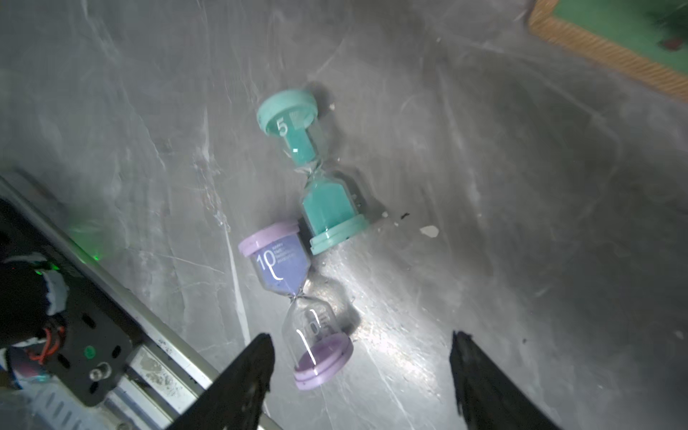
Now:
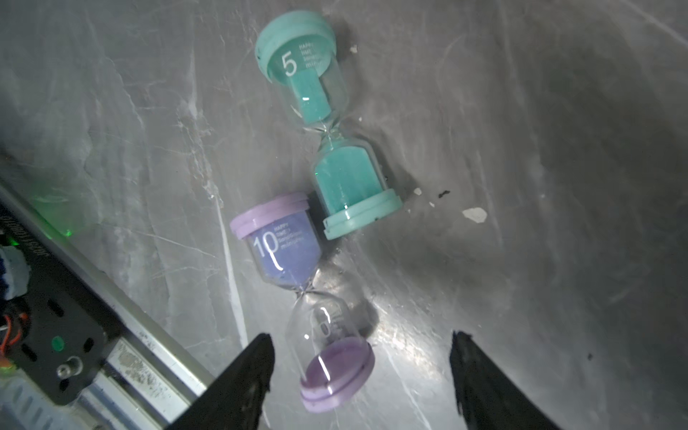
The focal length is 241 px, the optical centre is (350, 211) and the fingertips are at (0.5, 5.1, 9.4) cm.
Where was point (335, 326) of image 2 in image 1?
[323, 325]
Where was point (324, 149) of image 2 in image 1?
[309, 186]
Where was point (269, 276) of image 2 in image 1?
[268, 285]
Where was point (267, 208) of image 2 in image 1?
[266, 232]
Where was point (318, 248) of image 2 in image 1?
[306, 262]
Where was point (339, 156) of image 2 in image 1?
[321, 191]
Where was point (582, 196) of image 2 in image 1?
[509, 214]
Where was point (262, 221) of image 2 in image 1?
[263, 243]
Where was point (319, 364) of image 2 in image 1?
[309, 354]
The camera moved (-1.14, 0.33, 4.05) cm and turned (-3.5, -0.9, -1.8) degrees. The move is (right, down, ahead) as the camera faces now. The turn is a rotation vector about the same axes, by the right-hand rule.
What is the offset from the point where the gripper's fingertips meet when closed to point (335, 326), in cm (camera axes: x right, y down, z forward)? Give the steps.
In image 1: (323, 325)
Lens distortion: small
Without the rotation = (323, 325) rotated by (3.5, 0.9, 1.8) degrees = (324, 306)
Shift in y = 306 - 326 = -20 px
Pixels from centre = 306 - 211 = 95 px
Depth = (focal length · move down - pixels from centre · move ahead) / shift = (241 · 0.33 - 95 · 4.05) / (-20) = (79.53 - 384.75) / (-20) = -305.22 / (-20) = 15.3 cm
Right of the camera ≈ -0.9 cm
Down from the camera ≈ 6.8 cm
Offset = (right, down, depth) - fingertips = (-0.9, 6.8, 15.3) - (0.5, 5.1, 9.4) = (-1.4, 1.7, 5.9) cm
If I closed now, would that point be between the fingertips? no
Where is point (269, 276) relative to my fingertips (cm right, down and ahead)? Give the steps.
In image 1: (268, 285)
Lens distortion: small, but non-square pixels can throw off triangulation
Depth ≈ 12.9 cm
Right of the camera ≈ -4.3 cm
Down from the camera ≈ 3.3 cm
Offset = (right, down, depth) - fingertips = (-4.3, 3.3, 12.9) - (0.5, 5.1, 9.4) = (-4.8, -1.8, 3.5) cm
If I closed now, would that point be between the fingertips? no
